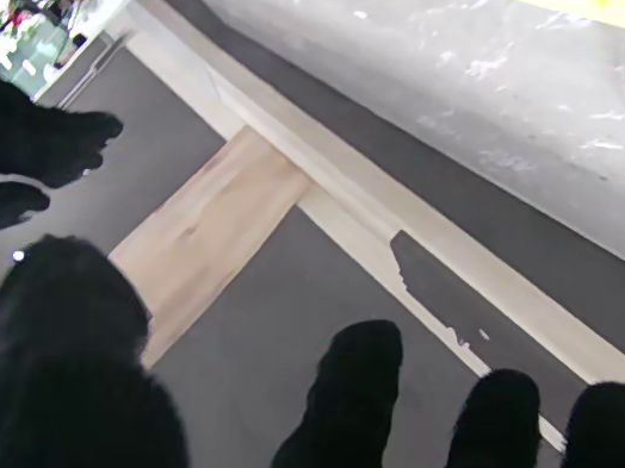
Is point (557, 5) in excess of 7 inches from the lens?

yes

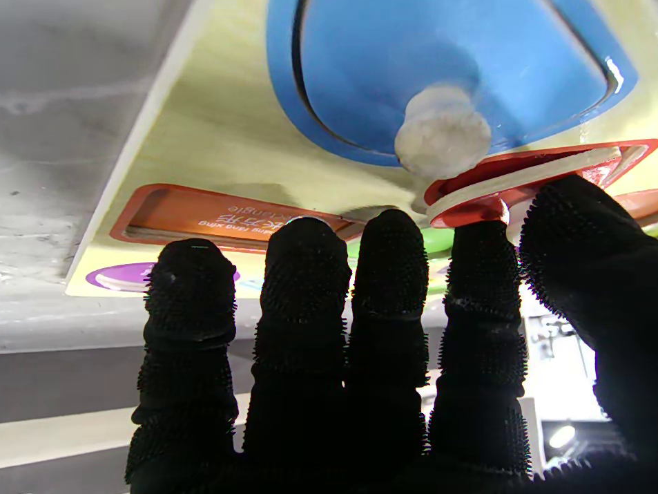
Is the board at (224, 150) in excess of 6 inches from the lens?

no

